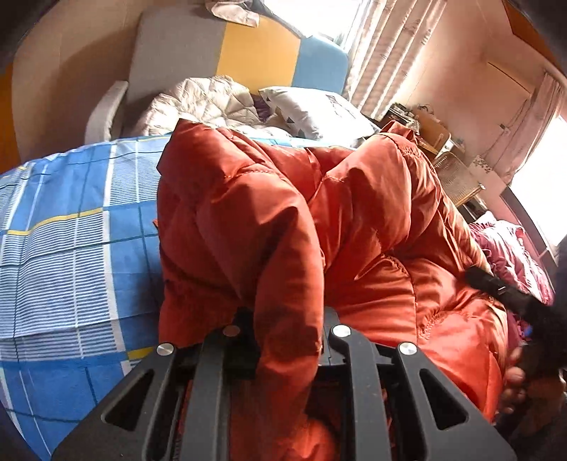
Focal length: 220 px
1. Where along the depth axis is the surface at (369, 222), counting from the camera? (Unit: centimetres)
Looks like 12.9 cm.
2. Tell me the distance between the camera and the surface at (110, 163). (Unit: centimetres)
Close to 22.1 cm.
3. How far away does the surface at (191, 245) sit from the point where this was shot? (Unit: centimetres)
About 10.1 cm.
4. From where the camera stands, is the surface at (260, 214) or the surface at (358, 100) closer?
Should be the surface at (260, 214).
